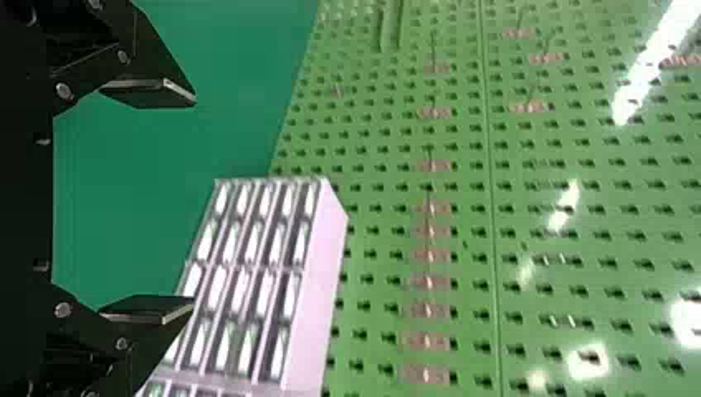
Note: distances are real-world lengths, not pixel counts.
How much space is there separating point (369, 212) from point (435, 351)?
287 millimetres

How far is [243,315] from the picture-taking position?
51.7 centimetres

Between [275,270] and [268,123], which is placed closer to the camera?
[275,270]

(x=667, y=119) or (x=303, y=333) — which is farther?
(x=667, y=119)

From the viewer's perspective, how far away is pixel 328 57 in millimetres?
1022

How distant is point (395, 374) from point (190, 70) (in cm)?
60.2

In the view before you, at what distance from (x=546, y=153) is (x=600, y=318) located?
0.317 metres

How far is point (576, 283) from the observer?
0.568m

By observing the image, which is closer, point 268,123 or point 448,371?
point 448,371

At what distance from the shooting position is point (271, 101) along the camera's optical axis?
0.863 m

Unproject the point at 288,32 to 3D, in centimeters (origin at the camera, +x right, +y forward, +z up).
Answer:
(-17.0, 94.7, 45.2)

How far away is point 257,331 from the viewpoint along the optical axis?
49.2 centimetres

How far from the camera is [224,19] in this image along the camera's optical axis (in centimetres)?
68.5

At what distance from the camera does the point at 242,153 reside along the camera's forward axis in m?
0.745

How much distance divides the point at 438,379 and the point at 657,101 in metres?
0.692

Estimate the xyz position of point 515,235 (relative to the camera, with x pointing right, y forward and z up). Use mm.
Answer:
(293, 640, -61)

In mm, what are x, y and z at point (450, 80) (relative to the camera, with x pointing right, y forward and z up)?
(237, 858, 293)

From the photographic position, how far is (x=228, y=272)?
561 mm

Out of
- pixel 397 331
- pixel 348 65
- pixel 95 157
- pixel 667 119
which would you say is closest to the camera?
pixel 95 157

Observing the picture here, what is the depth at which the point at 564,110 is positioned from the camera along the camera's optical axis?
2.420 ft

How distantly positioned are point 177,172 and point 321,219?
242 mm

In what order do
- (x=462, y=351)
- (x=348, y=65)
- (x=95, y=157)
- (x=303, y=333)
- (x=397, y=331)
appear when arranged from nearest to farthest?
(x=95, y=157) < (x=303, y=333) < (x=462, y=351) < (x=397, y=331) < (x=348, y=65)

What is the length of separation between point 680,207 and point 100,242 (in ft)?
2.876
